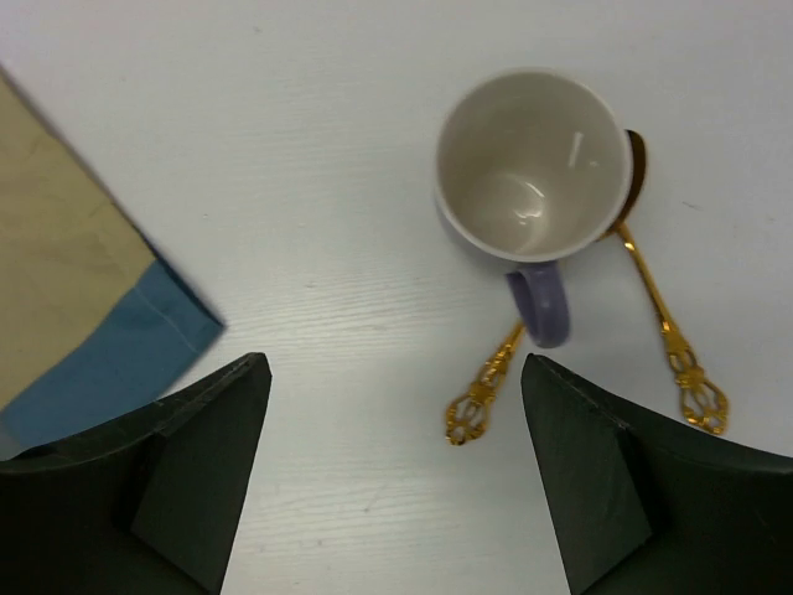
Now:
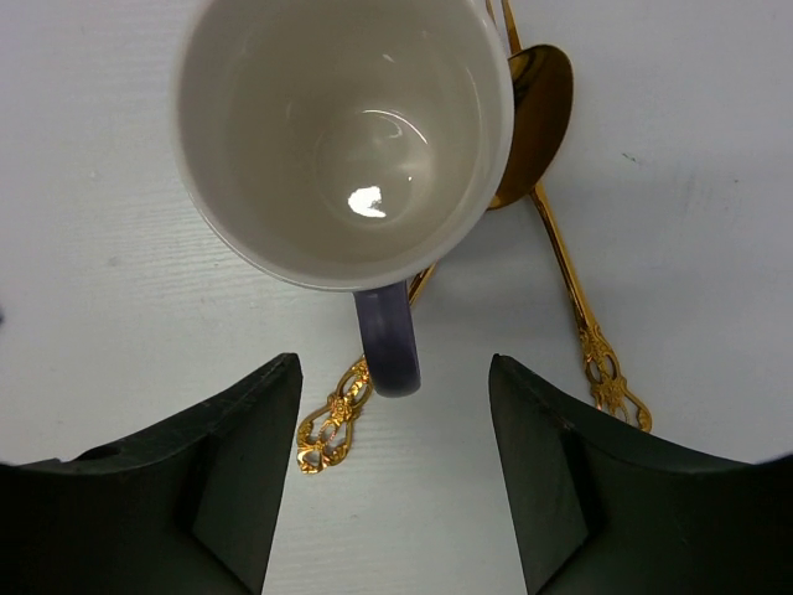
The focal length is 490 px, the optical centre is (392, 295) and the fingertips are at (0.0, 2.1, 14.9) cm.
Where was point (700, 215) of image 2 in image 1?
[747, 244]
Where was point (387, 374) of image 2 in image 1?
[548, 330]
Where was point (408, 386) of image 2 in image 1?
[562, 340]
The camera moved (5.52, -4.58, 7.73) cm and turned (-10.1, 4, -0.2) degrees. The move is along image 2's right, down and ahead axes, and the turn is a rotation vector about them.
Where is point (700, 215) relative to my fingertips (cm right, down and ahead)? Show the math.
Same point in image 1: (747, 244)
Lens distortion: small
With the camera's turn undone = (747, 244) rotated by (10.1, -4, 0.2) degrees = (708, 160)
Disparity in y = 160 - 215 = -55 px
Pixels from centre = 160 - 295 = -135 px
Depth = (focal length * move down - pixels from centre * move ahead) / disparity = (490 * (-4.58) - (-135) * 7.73) / (-55) = (-2244.2 - (-1043.55)) / (-55) = -1200.65 / (-55) = 21.8 cm
Right of the camera ~ 13.9 cm
Down from the camera ~ -3.6 cm
Offset = (right, down, depth) - fingertips = (13.9, -3.6, 21.8) - (0.0, 2.1, 14.9) = (13.9, -5.7, 6.9) cm
Would closing now pinch that exact spot? no
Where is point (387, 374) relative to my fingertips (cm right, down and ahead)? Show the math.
Same point in image 1: (548, 330)
Lens distortion: small
With the camera's turn undone = (548, 330) rotated by (10.1, -4, 0.2) degrees = (511, 244)
Disparity in y = 244 - 374 = -130 px
Pixels from centre = 244 - 295 = -51 px
Depth = (focal length * move down - pixels from centre * move ahead) / disparity = (490 * (-4.58) - (-51) * 7.73) / (-130) = (-2244.2 - (-394.23)) / (-130) = -1849.97 / (-130) = 14.2 cm
Right of the camera = (x - centre x) * depth / focal length = (387 - 392) * 14.2 / 490 = -0.1 cm
Down from the camera = (y - centre y) * depth / focal length = (374 - 295) * 14.2 / 490 = 2.3 cm
Offset = (right, down, depth) - fingertips = (-0.1, 2.3, 14.2) - (0.0, 2.1, 14.9) = (-0.1, 0.2, -0.7) cm
Would closing now pinch that exact spot? yes
